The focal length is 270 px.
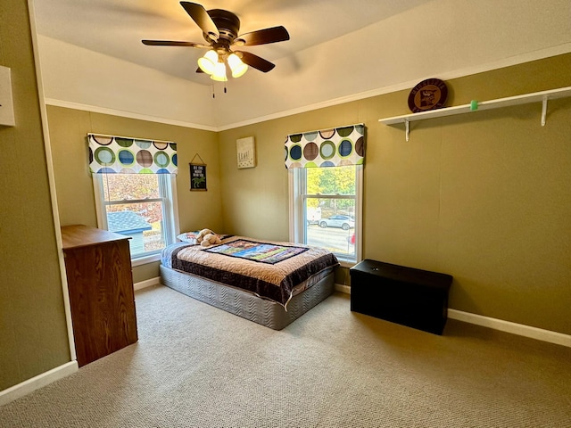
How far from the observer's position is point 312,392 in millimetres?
1719

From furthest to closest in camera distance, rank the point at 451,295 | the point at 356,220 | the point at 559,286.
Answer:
the point at 356,220 → the point at 451,295 → the point at 559,286

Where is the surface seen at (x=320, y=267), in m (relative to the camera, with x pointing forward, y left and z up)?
(2.97, -0.39, -0.59)

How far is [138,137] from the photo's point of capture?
3473mm

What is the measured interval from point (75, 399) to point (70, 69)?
2.97 meters

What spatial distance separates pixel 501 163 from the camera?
89.0 inches

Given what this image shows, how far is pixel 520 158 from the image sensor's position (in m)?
2.19

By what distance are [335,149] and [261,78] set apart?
1314 mm

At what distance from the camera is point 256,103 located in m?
3.69

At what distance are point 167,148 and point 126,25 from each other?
1.55m

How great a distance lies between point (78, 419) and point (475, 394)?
7.88ft

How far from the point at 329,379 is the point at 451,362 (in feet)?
3.09

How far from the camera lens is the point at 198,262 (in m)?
3.09

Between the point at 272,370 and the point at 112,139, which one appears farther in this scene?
the point at 112,139

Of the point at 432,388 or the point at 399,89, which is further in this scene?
the point at 399,89

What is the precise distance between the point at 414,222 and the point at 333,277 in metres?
1.14

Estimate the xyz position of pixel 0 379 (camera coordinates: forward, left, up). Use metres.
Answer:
(1.66, 1.77, -1.03)

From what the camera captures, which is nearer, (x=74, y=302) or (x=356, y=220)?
(x=74, y=302)

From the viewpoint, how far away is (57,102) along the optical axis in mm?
2781

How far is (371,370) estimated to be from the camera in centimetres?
192

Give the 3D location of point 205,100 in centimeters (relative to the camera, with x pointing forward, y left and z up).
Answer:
(401, 120, 171)

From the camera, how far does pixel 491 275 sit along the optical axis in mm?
2393

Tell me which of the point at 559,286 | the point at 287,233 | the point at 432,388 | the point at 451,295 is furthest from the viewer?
the point at 287,233
